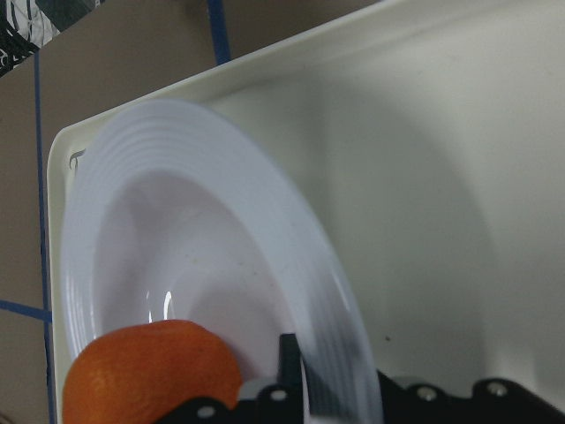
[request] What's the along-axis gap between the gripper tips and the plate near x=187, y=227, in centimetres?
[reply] 4.0
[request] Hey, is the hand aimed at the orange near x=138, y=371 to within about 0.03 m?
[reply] No
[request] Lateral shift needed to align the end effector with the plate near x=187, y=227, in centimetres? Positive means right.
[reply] -5.8
